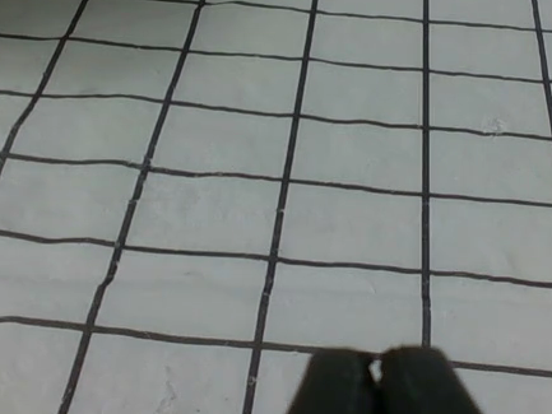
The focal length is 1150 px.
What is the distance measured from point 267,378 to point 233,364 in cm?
1.1

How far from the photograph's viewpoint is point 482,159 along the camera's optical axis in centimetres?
40.5

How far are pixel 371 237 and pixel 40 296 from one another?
0.341 ft

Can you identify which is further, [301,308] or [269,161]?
[269,161]

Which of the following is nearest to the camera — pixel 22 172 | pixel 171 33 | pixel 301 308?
pixel 301 308

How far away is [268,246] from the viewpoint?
36.6 cm

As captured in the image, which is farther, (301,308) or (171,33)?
(171,33)

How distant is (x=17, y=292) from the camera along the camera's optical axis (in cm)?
34.7

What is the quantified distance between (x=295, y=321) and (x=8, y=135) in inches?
5.23

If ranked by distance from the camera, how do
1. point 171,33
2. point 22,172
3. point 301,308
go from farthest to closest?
point 171,33, point 22,172, point 301,308

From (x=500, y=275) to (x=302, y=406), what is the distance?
0.265 metres

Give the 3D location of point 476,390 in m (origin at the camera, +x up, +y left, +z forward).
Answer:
(-0.051, -0.055, 0.321)

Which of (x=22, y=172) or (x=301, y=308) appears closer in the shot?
(x=301, y=308)

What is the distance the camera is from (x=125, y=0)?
0.487m

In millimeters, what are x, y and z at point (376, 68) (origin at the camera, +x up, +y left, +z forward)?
(55, -40, 451)

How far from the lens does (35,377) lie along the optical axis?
32.1cm

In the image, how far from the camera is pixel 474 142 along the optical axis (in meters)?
0.414

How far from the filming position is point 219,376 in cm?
32.3

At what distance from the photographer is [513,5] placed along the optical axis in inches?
19.48

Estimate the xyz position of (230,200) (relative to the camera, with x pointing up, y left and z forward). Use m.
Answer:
(0.002, 0.015, 0.384)

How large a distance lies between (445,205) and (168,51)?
0.444 ft

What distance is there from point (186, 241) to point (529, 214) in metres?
0.114

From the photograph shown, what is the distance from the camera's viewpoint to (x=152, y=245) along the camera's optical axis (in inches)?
14.37
